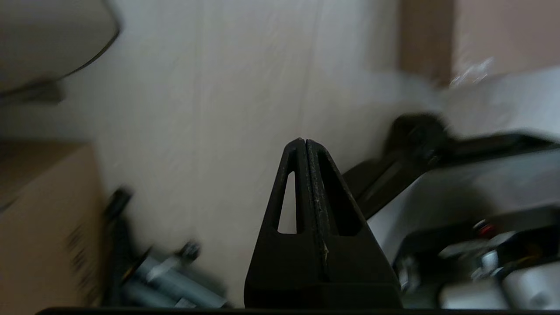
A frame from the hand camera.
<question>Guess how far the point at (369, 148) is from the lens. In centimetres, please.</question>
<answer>approximately 64.2 cm</answer>
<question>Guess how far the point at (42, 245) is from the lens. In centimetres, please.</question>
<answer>approximately 40.5 cm</answer>
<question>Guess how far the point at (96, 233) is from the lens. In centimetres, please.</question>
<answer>approximately 56.7 cm</answer>
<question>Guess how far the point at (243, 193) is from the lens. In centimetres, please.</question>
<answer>approximately 65.0 cm</answer>
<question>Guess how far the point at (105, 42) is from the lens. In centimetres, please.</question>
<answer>approximately 48.0 cm</answer>
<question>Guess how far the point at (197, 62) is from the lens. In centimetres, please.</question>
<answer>approximately 52.4 cm</answer>
